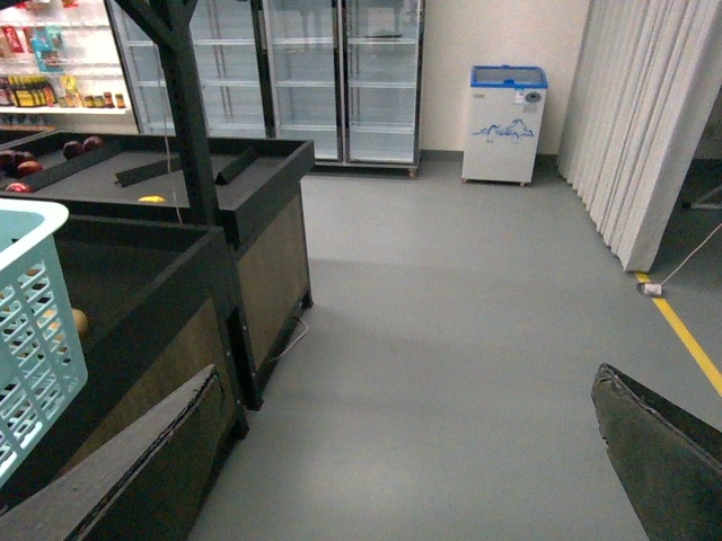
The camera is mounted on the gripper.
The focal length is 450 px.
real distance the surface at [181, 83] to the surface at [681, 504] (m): 0.930
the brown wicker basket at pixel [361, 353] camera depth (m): Not in the image.
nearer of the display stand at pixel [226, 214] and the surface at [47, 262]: surface at [47, 262]
